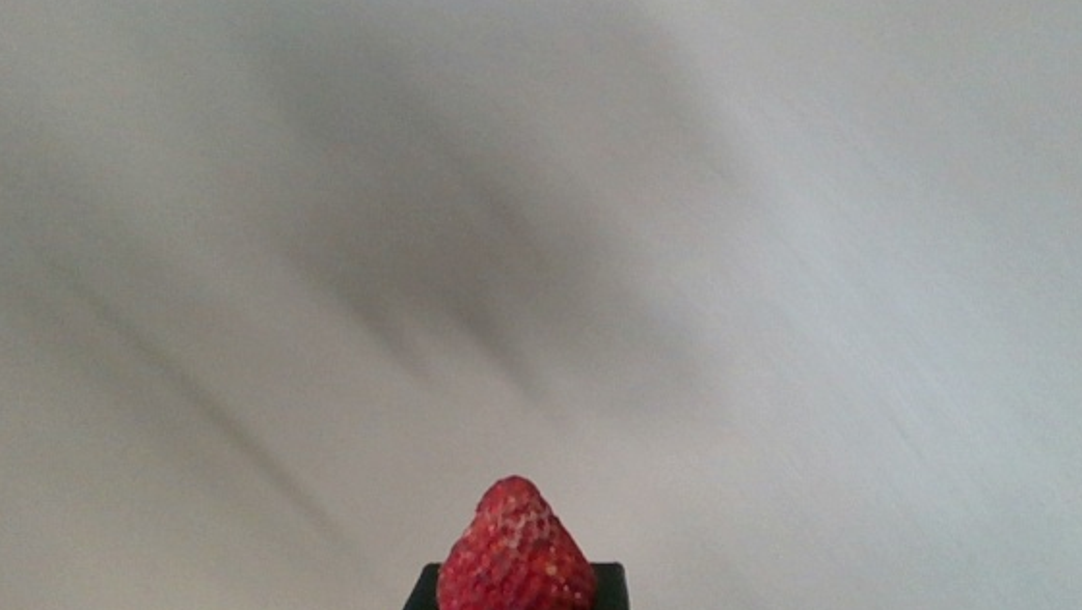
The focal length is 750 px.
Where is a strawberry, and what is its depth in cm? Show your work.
Position in the image: (513, 593)
Opposite edges: (436, 603), (592, 570)
Apparent span = √((592 - 436)² + (603 - 570)²) = 159 px
Physical span ≈ 3.0 cm
Depth = focal length · physical span / apparent span = 750 · 3.0 / 159 = 14.2 cm
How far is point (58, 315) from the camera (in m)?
0.26
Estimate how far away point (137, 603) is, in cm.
28.7
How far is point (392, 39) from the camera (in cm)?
23.5
